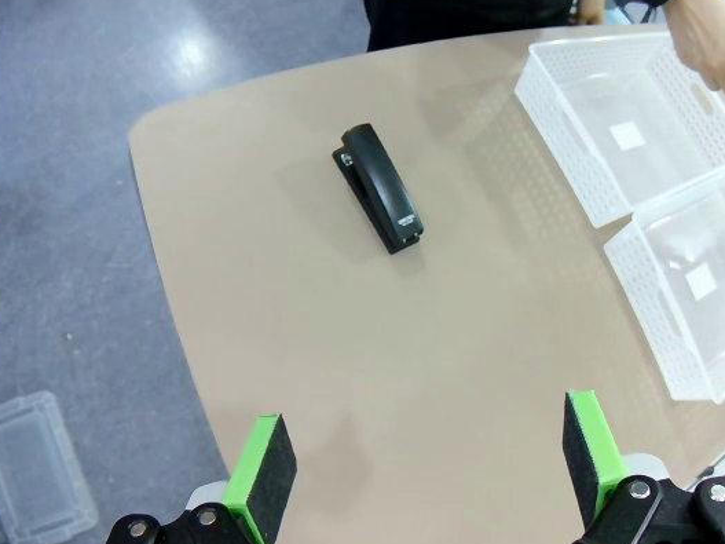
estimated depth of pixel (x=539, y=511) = 41 centimetres
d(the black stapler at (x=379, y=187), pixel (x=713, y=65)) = 35 centimetres
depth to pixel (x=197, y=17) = 165 centimetres
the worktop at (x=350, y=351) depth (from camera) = 43 centimetres
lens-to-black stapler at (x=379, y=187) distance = 43 centimetres
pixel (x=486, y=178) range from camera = 51 centimetres
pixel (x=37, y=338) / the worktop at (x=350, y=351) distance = 124 centimetres
